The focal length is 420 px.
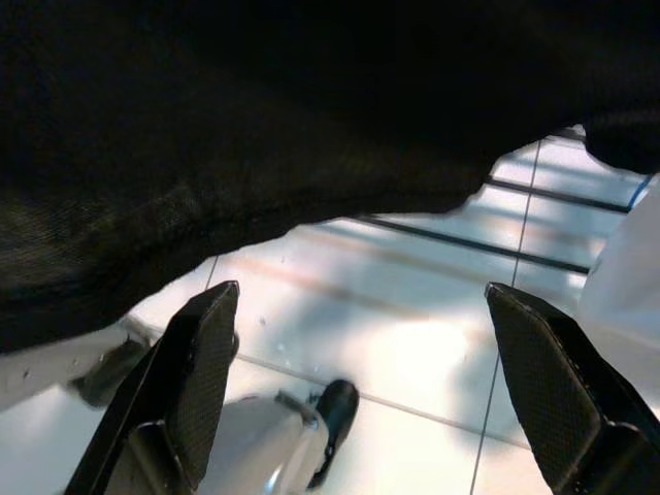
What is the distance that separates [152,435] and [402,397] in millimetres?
685

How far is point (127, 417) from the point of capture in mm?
68

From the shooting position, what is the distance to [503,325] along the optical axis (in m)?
0.103

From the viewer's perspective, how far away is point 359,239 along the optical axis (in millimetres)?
778

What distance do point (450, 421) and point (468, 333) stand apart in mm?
146

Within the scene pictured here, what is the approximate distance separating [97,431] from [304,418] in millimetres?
357

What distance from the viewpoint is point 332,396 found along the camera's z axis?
663 millimetres

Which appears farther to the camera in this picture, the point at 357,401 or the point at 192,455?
the point at 357,401

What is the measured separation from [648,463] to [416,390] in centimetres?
67.1

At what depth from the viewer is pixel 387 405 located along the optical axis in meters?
0.692

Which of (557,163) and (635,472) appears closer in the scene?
(635,472)

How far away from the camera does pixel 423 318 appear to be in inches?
28.58

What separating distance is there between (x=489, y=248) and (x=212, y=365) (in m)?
0.729

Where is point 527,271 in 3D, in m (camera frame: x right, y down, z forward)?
(0.352, 0.057, 0.734)

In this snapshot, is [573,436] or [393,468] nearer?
[573,436]

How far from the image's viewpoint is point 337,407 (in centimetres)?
64.4

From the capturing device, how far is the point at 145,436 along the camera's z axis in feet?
0.219

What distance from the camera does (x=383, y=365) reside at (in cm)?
71.1

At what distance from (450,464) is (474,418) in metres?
0.082

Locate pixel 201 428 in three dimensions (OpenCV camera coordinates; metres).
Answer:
(-0.025, 0.037, 0.082)

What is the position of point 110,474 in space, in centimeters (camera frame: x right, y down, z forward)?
(-3.3, 3.6, 6.2)
